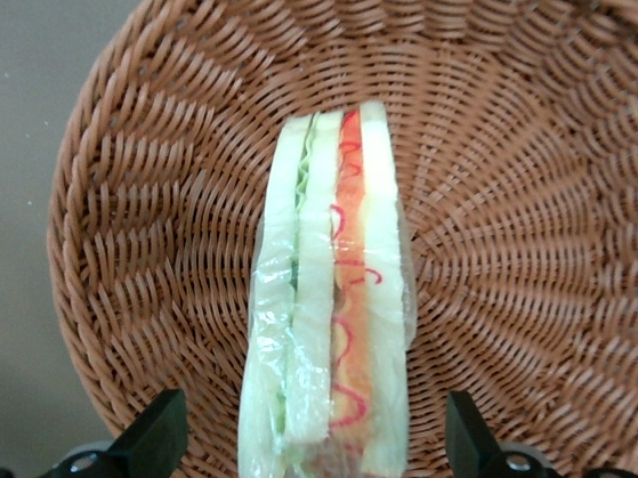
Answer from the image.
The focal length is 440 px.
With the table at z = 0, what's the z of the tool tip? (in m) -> 0.081 metres
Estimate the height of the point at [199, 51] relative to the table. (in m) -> 0.035 metres
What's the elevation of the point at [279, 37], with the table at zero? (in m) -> 0.020 metres
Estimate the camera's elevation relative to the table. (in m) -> 0.231 metres
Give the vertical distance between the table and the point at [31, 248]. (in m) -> 0.000 metres
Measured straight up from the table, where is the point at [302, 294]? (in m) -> 0.094 metres
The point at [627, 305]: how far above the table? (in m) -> 0.022 metres
